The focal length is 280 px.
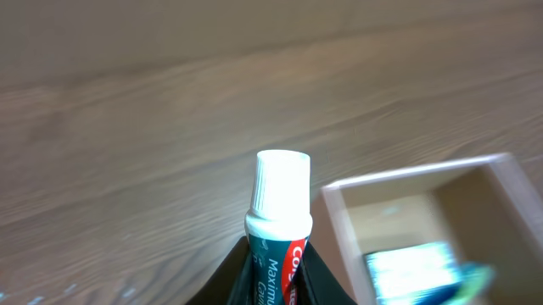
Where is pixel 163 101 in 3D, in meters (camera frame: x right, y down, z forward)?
(-0.138, -0.066, 0.349)

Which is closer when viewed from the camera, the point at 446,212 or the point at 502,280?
the point at 502,280

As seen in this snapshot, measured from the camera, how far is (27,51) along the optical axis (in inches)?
11.67

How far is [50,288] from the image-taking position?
0.787 ft

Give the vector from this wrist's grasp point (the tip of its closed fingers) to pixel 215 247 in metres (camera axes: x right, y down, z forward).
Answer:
(-0.056, 0.062, 0.184)

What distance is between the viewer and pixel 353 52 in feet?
1.486

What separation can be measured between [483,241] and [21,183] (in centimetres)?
47.9

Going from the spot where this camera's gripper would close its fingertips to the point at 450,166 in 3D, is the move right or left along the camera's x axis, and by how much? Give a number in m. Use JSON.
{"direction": "right", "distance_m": 0.165}

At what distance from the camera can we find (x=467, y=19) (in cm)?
56.1

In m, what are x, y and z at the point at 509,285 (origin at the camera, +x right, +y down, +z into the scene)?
(0.234, 0.130, 0.270)

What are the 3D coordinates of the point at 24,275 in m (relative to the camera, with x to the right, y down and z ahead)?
(-0.219, 0.108, 0.241)

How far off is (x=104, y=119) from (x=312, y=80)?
280 millimetres

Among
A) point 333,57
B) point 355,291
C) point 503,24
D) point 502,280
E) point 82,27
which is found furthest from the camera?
point 503,24

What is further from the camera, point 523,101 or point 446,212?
point 523,101

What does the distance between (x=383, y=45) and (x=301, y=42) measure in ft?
0.488

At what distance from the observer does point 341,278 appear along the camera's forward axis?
7.81 inches

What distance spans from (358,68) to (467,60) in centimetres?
22.8

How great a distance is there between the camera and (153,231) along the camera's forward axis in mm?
276

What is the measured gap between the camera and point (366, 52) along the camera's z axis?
1.501 ft

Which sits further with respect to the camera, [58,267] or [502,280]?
[502,280]

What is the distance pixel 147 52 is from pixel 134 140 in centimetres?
12.4

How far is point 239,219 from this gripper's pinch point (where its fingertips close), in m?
0.207

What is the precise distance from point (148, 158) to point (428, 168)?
0.288 m

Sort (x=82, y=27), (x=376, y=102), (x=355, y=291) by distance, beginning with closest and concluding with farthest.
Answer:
(x=355, y=291) < (x=82, y=27) < (x=376, y=102)

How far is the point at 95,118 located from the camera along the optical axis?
32.2 cm

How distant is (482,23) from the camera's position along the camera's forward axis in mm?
565

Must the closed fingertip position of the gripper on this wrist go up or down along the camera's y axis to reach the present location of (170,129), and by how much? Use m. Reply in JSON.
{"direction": "up", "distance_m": 0.063}
